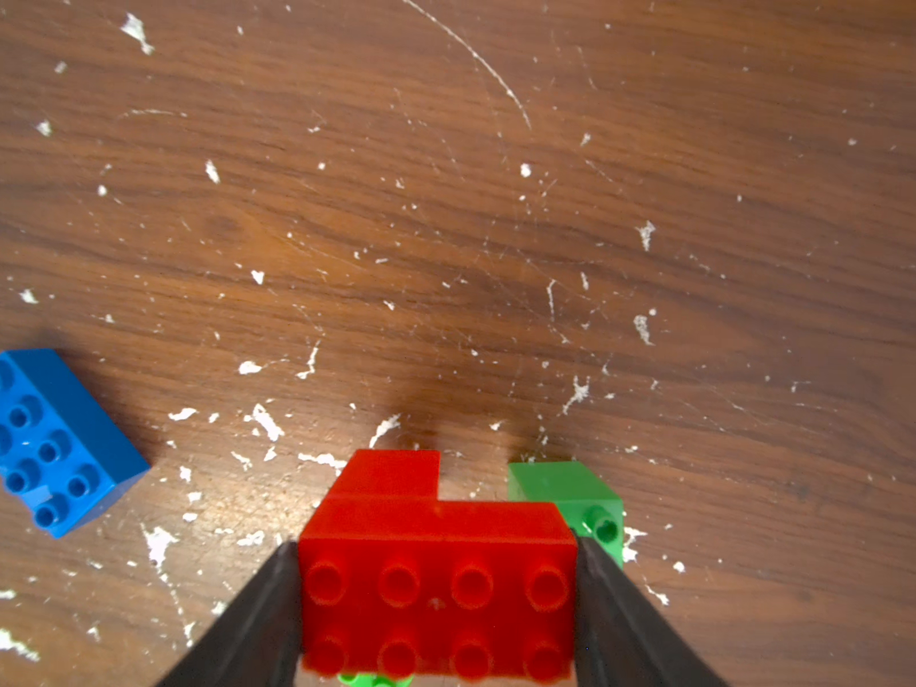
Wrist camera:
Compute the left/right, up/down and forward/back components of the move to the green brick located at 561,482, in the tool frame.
right: 5.1 cm; down: 2.0 cm; forward: 4.7 cm
